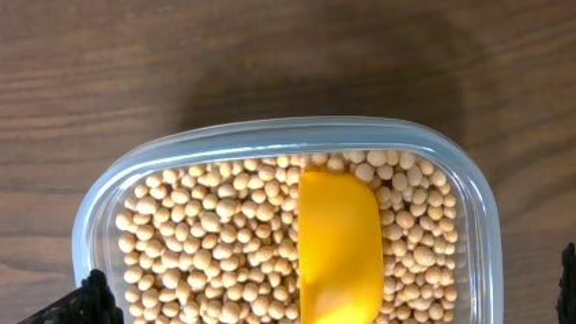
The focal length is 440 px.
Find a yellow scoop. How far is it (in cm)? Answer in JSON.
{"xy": [339, 223], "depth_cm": 16.6}
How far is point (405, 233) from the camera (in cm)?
18.0
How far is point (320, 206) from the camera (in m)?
0.167
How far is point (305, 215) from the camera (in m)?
0.165
